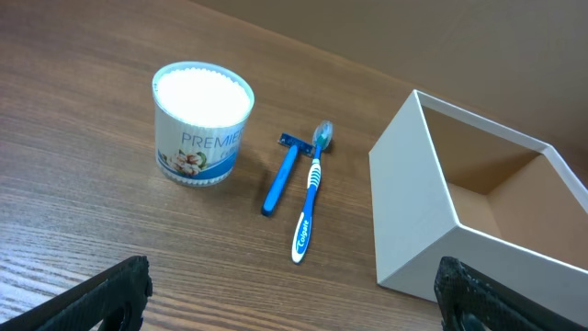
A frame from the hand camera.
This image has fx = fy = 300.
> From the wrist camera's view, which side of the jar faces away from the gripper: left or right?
Left.
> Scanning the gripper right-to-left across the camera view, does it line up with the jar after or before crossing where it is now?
After.
